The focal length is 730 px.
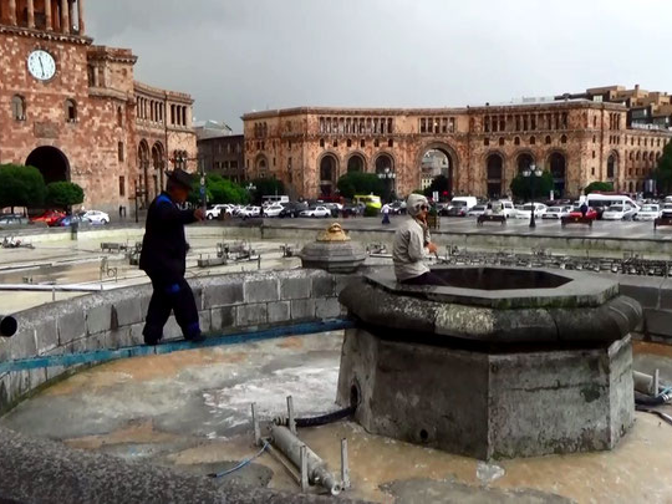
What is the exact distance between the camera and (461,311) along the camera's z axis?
5.16m

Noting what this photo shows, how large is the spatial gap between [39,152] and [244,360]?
174 ft

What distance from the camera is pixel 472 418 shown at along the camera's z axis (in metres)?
5.19

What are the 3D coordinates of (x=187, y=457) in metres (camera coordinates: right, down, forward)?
(-1.08, 1.49, 5.25)

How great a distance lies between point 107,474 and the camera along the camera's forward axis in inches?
98.4

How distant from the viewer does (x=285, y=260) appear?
72.5 feet

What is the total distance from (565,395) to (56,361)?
11.5 feet

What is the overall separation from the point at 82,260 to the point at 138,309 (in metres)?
15.4

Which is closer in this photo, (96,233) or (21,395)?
(21,395)

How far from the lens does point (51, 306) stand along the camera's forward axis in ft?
23.7

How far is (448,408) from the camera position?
5278 millimetres

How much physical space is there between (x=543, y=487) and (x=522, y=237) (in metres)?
21.8

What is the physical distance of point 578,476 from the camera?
501 cm

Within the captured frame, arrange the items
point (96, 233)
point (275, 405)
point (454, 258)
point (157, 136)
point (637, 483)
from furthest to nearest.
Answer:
point (157, 136), point (96, 233), point (454, 258), point (275, 405), point (637, 483)

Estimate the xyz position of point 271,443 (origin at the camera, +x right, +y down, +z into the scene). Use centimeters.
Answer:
(-47, 141, 534)

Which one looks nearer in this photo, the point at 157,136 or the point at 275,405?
the point at 275,405

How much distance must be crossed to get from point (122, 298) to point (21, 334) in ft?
5.32

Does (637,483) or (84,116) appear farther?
(84,116)

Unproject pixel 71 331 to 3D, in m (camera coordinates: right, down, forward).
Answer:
(-2.69, 0.81, 7.30)

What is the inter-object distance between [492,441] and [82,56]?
56134 millimetres

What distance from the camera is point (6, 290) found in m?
15.8

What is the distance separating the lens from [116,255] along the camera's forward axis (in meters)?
23.9

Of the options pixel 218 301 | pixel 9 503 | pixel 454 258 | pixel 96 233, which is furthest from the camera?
pixel 96 233
